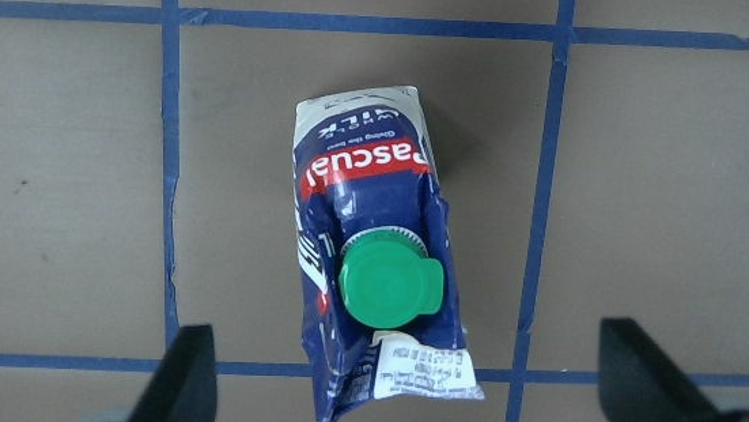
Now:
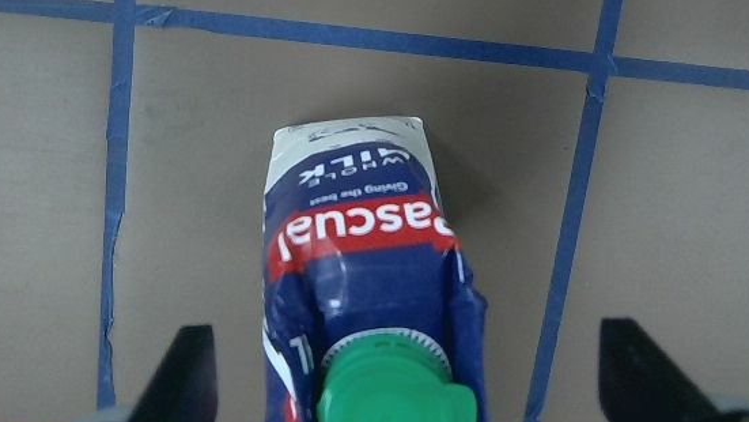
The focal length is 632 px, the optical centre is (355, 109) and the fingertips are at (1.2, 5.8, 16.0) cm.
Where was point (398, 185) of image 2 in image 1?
[389, 133]
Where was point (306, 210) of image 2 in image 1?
[324, 153]
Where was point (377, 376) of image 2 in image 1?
[377, 256]
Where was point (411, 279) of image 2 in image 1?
[397, 194]
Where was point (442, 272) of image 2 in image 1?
[419, 188]
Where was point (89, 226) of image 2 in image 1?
[151, 189]
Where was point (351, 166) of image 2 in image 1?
[355, 123]
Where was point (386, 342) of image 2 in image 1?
[382, 234]
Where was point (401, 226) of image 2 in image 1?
[390, 160]
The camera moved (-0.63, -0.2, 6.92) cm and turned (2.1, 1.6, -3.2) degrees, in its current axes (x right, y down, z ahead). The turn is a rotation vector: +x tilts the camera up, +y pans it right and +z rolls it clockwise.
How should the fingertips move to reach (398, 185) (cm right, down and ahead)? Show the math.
Same point in image 1: (389, 133)
Lens distortion: small
Corrected for the turn = (389, 133) rotated by (-2.1, -1.6, 3.2) degrees = (369, 158)
Shift in x = 369 − 398 = -29 px
Pixels from centre = 369 − 355 = 14 px
Depth = (focal length × move right − pixels from centre × move ahead) / shift = (632 × (-0.63) − 14 × 6.92) / (-29) = (-398.16 − 96.88) / (-29) = -495.04 / (-29) = 17.1 cm
Right of the camera = (x − centre x) × depth / focal length = (398 − 355) × 17.1 / 632 = 1.2 cm
Down from the camera = (y − centre y) × depth / focal length = (185 − 109) × 17.1 / 632 = 2.1 cm
From the fingertips = (right, down, depth) − fingertips = (1.2, 2.1, 17.1) − (1.2, 5.8, 16.0) = (0.0, -3.7, 1.1) cm
Between the fingers? no
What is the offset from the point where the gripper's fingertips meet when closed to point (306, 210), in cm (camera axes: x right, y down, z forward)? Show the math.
Same point in image 1: (324, 153)
Lens distortion: small
Corrected for the turn = (324, 153) rotated by (-2.1, -1.6, 3.2) degrees = (303, 174)
Shift in y = 174 − 210 = -36 px
Pixels from centre = 174 − 109 = 65 px
Depth = (focal length × move down − pixels from centre × move ahead) / shift = (632 × (-0.2) − 65 × 6.92) / (-36) = (-126.4 − 449.8) / (-36) = -576.2 / (-36) = 16.0 cm
Right of the camera = (x − centre x) × depth / focal length = (306 − 355) × 16.0 / 632 = -1.2 cm
Down from the camera = (y − centre y) × depth / focal length = (210 − 109) × 16.0 / 632 = 2.6 cm
From the fingertips = (right, down, depth) − fingertips = (-1.2, 2.6, 16.0) − (1.2, 5.8, 16.0) = (-2.4, -3.2, 0.0) cm
Between the fingers? no
